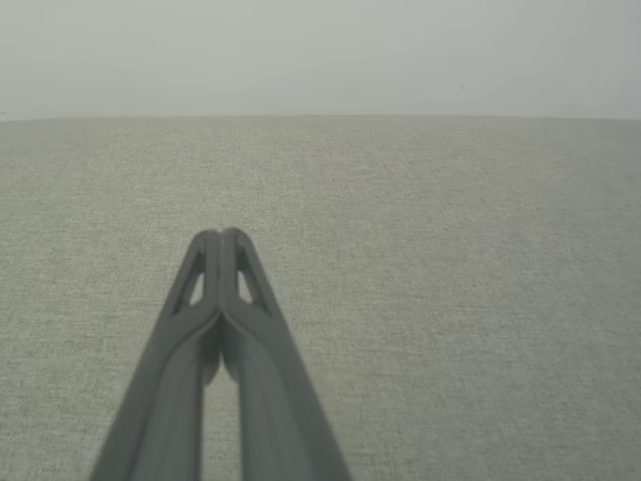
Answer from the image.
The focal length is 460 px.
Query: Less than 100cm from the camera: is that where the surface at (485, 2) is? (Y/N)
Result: Y.
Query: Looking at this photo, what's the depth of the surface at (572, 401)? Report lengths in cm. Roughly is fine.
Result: 23cm.
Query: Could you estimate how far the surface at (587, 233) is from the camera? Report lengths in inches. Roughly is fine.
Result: 13in.
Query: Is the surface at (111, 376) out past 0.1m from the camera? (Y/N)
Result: Y.
